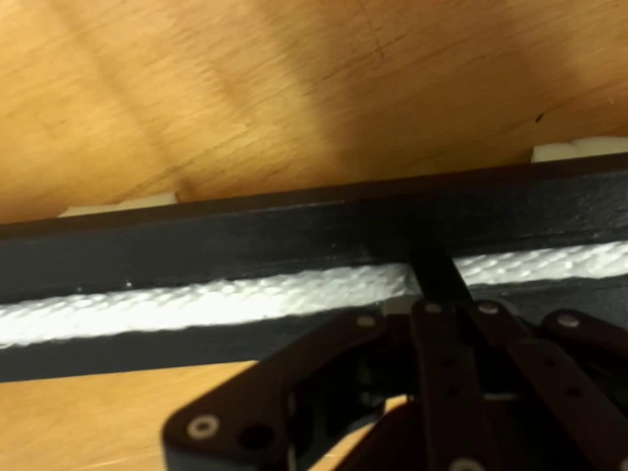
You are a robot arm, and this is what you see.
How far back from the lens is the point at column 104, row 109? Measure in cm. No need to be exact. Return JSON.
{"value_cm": 21}
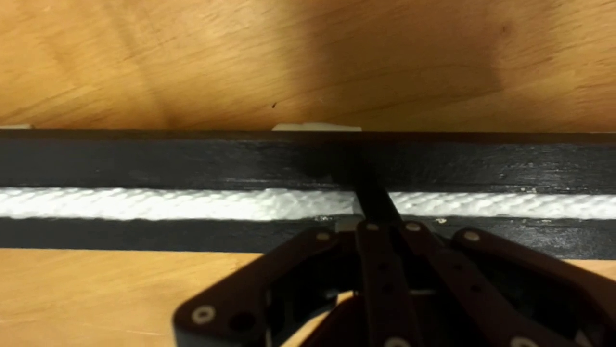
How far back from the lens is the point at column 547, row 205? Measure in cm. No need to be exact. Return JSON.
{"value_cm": 17}
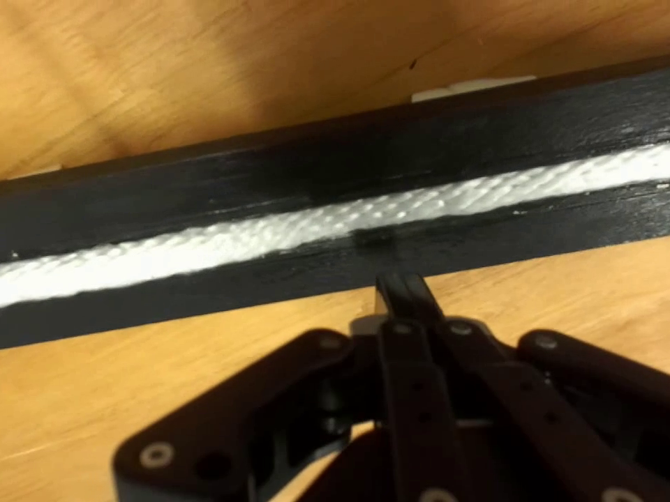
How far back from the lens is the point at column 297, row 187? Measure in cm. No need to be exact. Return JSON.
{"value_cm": 18}
